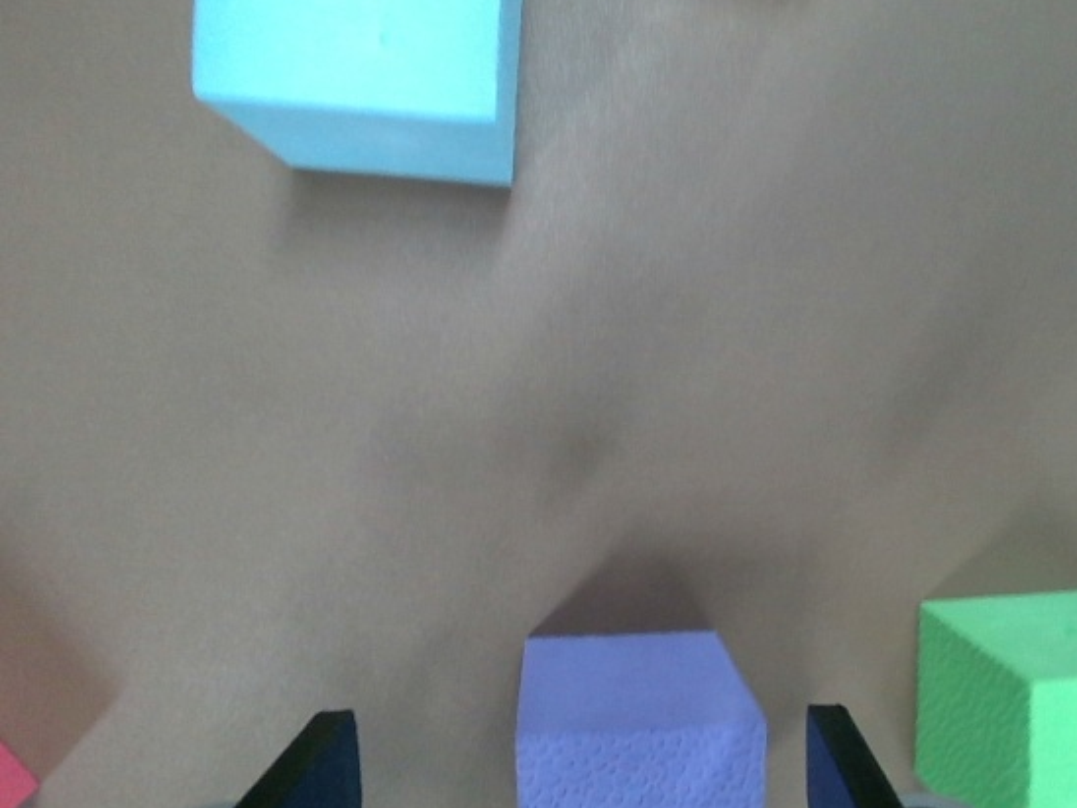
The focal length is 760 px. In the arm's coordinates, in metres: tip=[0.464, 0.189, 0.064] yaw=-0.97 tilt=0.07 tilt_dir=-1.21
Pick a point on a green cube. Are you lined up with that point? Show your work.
Green cube: pixel (1076, 716)
Where the gripper would land: (580, 608)
Gap right in the picture ≈ 0.123 m
Gap up in the picture ≈ -0.013 m
Picture right, in the arm's axes = (cos(yaw), sin(yaw)) = (cos(-0.97), sin(-0.97)) = (0.565, -0.825)
Picture up, in the arm's axes = (-sin(yaw), cos(yaw)) = (0.825, 0.565)
Move = gap right * picture right + gap up * picture up = 0.123 * (0.565, -0.825) + (-0.013) * (0.825, 0.565) = (0.059, -0.109) m
New position = tip + move = (0.464, 0.189) + (0.059, -0.109) = (0.523, 0.080) m
Distance to move = sqrt(0.059^2 + (-0.109)^2) = 0.124 m
Lined up (within 0.02 m)? 0.124 >= 0.02, so no
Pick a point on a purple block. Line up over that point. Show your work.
Purple block: pixel (639, 730)
Where the gripper would land: (580, 608)
Gap right in the picture ≈ 0.013 m
Gap up in the picture ≈ -0.010 m
Picture right, in the arm's axes = (cos(yaw), sin(yaw)) = (cos(-0.97), sin(-0.97)) = (0.565, -0.825)
Picture up, in the arm's axes = (-sin(yaw), cos(yaw)) = (0.825, 0.565)
Move = gap right * picture right + gap up * picture up = 0.013 * (0.565, -0.825) + (-0.010) * (0.825, 0.565) = (-0.001, -0.016) m
New position = tip + move = (0.464, 0.189) + (-0.001, -0.016) = (0.463, 0.173) m
Distance to move = sqrt((-0.001)^2 + (-0.016)^2) = 0.016 m
Lined up before moving (within 0.02 m)? 0.016 < 0.02, so yes
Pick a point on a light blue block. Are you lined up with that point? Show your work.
Light blue block: pixel (378, 71)
Where the gripper would land: (580, 608)
Gap right in the picture ≈ -0.039 m
Gap up in the picture ≈ 0.136 m
Picture right, in the arm's axes = (cos(yaw), sin(yaw)) = (cos(-0.97), sin(-0.97)) = (0.565, -0.825)
Picture up, in the arm's axes = (-sin(yaw), cos(yaw)) = (0.825, 0.565)
Move = gap right * picture right + gap up * picture up = -0.039 * (0.565, -0.825) + 0.136 * (0.825, 0.565) = (0.090, 0.109) m
New position = tip + move = (0.464, 0.189) + (0.090, 0.109) = (0.554, 0.298) m
Distance to move = sqrt(0.090^2 + 0.109^2) = 0.141 m
Lined up (within 0.02 m)? 0.141 >= 0.02, so no
